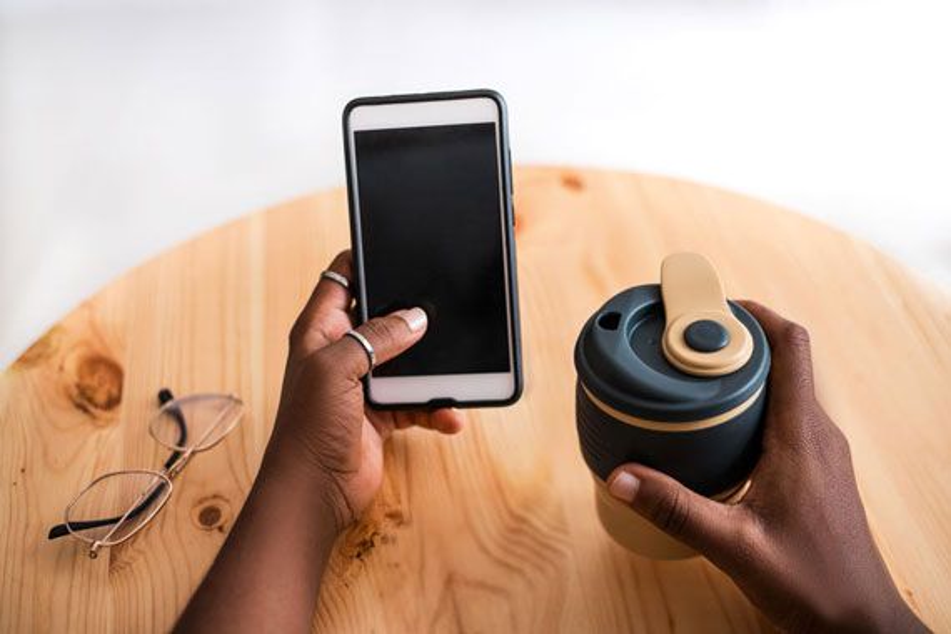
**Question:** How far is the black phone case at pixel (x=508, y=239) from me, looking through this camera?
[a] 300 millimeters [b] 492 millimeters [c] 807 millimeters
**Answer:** [c]

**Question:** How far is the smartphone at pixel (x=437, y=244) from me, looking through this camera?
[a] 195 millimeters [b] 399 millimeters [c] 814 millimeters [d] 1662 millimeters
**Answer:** [c]

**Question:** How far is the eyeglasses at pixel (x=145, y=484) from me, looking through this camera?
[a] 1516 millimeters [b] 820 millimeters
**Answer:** [b]

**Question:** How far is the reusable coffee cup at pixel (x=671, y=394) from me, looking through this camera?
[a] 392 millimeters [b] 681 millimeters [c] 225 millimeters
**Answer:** [b]

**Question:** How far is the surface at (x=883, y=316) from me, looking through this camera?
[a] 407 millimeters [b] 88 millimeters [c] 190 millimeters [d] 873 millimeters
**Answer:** [d]

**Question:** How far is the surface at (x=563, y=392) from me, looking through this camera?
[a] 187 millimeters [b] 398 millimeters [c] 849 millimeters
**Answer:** [c]

